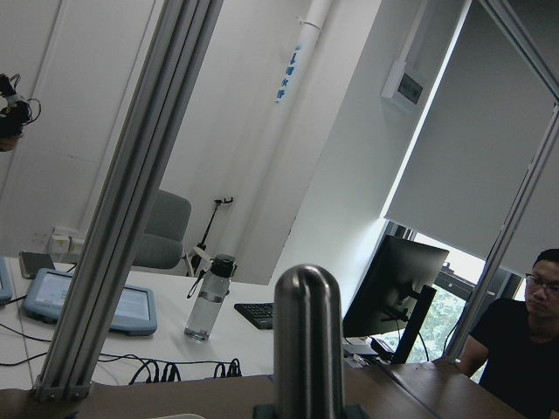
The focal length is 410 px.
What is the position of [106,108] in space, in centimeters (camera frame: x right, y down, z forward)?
(-100.9, -60.4, 237.2)

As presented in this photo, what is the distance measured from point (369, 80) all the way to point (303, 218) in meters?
0.959

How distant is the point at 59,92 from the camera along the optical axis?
2.200 meters

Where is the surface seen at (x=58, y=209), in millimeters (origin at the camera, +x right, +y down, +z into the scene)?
(-1300, -12, 2388)

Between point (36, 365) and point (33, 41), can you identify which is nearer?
point (36, 365)

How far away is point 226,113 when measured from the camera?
2.837 metres

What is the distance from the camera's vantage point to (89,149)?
238.2cm

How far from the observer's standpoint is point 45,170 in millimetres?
2282

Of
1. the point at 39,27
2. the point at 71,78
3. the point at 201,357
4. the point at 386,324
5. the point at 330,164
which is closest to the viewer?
the point at 201,357

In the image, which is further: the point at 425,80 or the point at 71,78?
the point at 425,80

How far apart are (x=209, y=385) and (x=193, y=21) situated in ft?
1.966

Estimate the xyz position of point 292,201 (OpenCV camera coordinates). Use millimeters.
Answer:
(78, -69, 2594)

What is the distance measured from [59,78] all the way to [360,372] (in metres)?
2.123

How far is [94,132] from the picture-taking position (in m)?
2.373

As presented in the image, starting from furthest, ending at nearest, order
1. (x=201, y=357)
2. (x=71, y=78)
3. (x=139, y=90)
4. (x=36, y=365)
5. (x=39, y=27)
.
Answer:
(x=71, y=78) > (x=39, y=27) > (x=201, y=357) > (x=36, y=365) > (x=139, y=90)

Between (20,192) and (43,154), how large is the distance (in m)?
0.246

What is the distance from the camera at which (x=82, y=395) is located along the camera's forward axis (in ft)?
1.901

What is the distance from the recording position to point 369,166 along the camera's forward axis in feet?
9.229

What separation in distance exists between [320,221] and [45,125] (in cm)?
170.3

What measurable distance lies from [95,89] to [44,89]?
0.260m

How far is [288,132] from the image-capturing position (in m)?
2.721

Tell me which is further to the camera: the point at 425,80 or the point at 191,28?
the point at 425,80

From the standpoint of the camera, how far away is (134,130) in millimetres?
519
